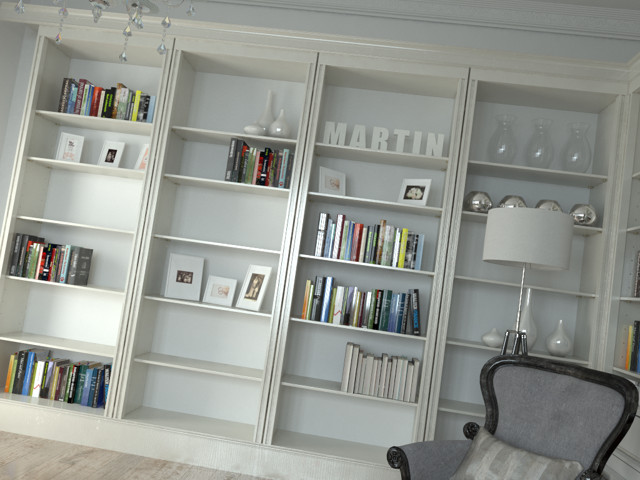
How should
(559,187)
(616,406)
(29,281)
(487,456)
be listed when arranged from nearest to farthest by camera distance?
(616,406) → (487,456) → (559,187) → (29,281)

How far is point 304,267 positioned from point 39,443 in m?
2.00

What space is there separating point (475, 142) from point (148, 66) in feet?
8.00

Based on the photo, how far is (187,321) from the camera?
3.91 meters

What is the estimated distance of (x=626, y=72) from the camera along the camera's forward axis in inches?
134

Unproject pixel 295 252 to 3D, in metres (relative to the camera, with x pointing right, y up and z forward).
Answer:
(-0.16, -0.08, 3.51)

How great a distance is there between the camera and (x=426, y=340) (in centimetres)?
339

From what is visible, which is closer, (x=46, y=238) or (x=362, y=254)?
(x=362, y=254)

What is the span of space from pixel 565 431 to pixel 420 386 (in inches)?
45.3

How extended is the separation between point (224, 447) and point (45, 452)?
1054 mm

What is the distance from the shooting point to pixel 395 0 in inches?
155

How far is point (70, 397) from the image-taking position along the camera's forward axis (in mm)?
3700

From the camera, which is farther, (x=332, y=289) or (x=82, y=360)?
(x=82, y=360)

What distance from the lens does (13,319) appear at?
389cm

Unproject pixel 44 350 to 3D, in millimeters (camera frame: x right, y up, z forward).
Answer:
(-1928, -777, 3881)

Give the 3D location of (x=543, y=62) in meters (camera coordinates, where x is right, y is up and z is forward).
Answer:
(1.39, 1.10, 3.45)

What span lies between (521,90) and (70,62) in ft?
10.7

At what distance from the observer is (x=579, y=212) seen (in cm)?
341

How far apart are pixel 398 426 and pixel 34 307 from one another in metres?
2.73

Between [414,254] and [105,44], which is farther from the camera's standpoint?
[105,44]

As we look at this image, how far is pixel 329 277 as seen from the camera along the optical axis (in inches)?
140

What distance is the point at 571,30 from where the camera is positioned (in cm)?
383

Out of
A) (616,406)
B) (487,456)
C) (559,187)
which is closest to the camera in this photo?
(616,406)
